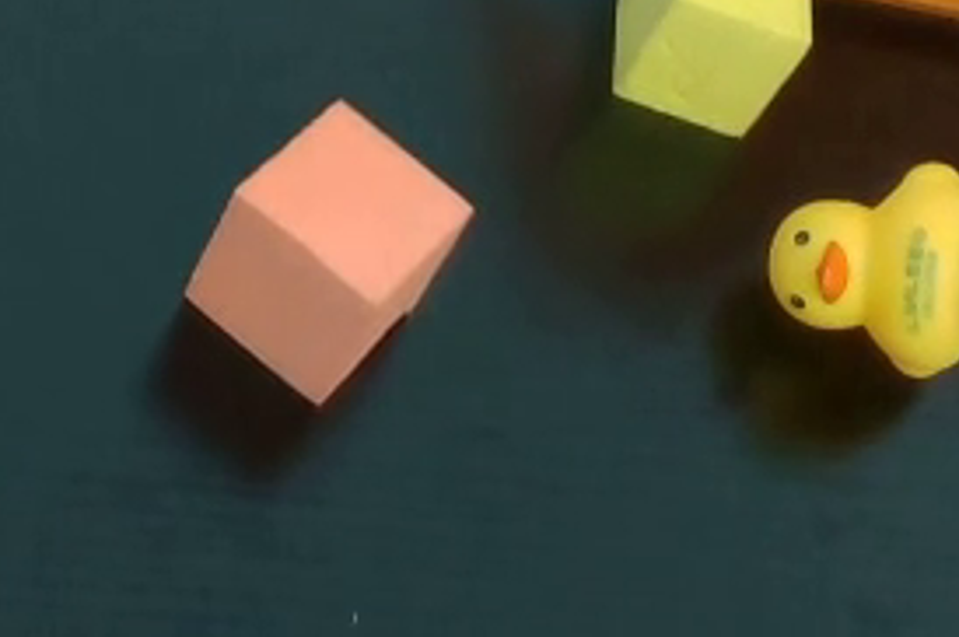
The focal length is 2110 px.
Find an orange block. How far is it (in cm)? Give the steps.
Location: (334, 236)
Opposite edges: (246, 344), (405, 153)
Apparent span = sqrt((405 - 246)**2 + (344 - 153)**2) = 249 px
Physical span ~ 5.1 cm
Depth = focal length * physical span / apparent span = 2110 * 5.1 / 249 = 43.2 cm
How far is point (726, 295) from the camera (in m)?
0.505
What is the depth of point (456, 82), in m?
0.515
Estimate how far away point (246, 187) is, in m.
0.416
